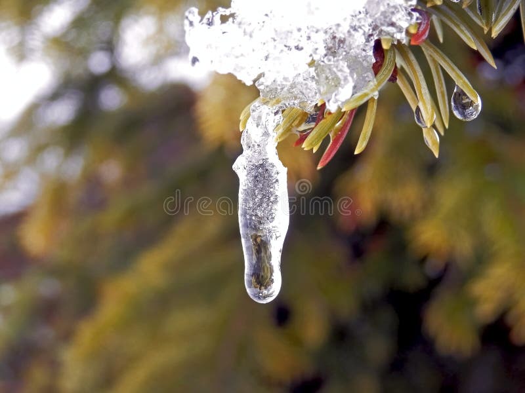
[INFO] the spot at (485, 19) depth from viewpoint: 11.5 centimeters.
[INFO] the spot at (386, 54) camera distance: 11.1 centimeters.
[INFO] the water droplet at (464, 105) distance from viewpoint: 12.4 centimeters.
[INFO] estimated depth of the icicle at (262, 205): 12.1 centimeters.
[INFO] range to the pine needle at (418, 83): 11.1 centimeters.
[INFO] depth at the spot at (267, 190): 12.0 centimeters.
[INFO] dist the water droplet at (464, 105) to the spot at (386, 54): 2.0 centimeters.
